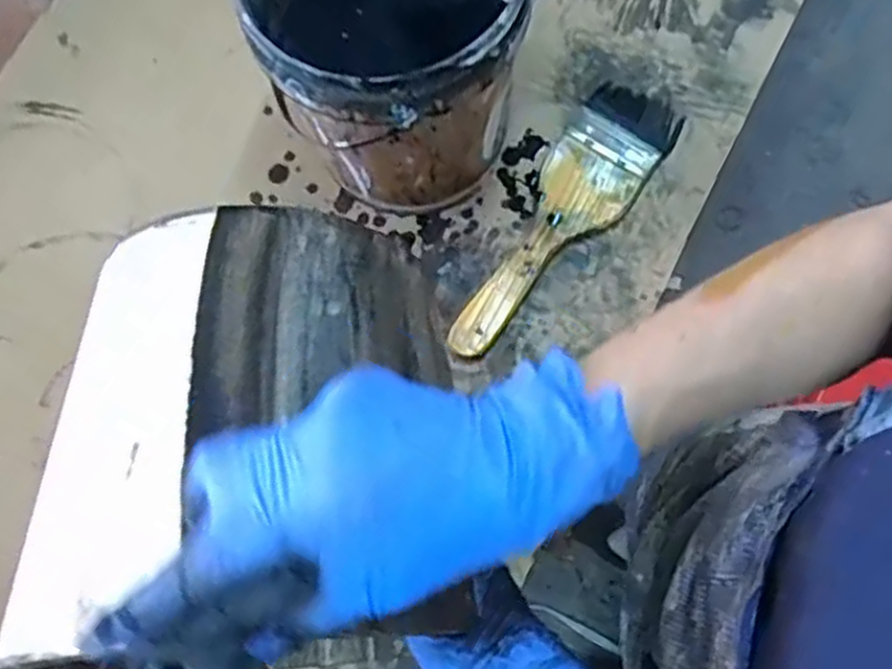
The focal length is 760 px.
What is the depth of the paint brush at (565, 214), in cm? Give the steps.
Opposite edges: (651, 96), (461, 360)
Actual size parallel to the image plane ≈ 25.1 cm
Apparent size = √((651 - 461)² + (360 - 96)²) = 325 px
Distance from the camera = focal length × actual size / apparent size = 760 × 25.1 / 325 = 58.7 cm
